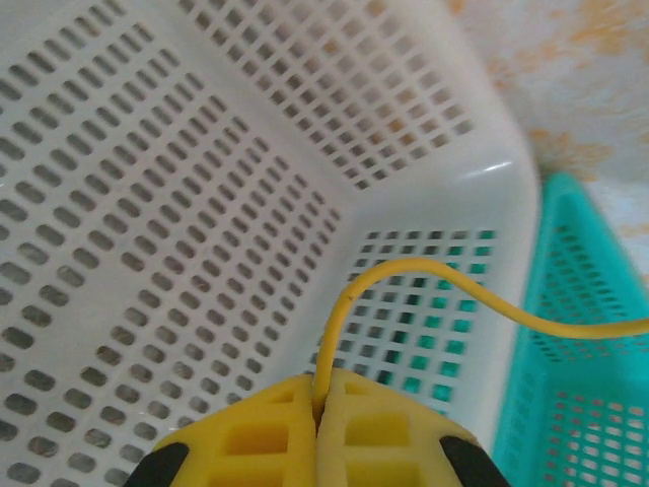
the depth at the point at (462, 176)?
[A] 8.4 inches [B] 5.7 inches
Answer: [A]
Is it the case that the point at (60, 172) is closer to the camera than the point at (516, 164)?
[A] No [B] Yes
Answer: [B]
Could you tell me how far apart the point at (106, 409) and the point at (533, 353) really are?
[A] 27.9 inches [B] 14.0 inches
Answer: [B]
the point at (458, 119) vs the point at (507, 383), which is further away
[A] the point at (507, 383) [B] the point at (458, 119)
Answer: [B]
What depth does the camera see the point at (106, 409) at?
[A] 6.5 inches [B] 10.2 inches [C] 4.1 inches [D] 15.9 inches
Answer: [A]
Checking: how far is the point at (533, 353) from my camera right now?
[A] 37.9 inches [B] 61.4 inches [C] 23.5 inches [D] 14.5 inches
Answer: [D]
Please estimate how far the point at (462, 176) lies from the point at (458, 119).
[A] 0.2 inches [B] 0.3 inches [C] 0.6 inches [D] 1.2 inches
Answer: [D]
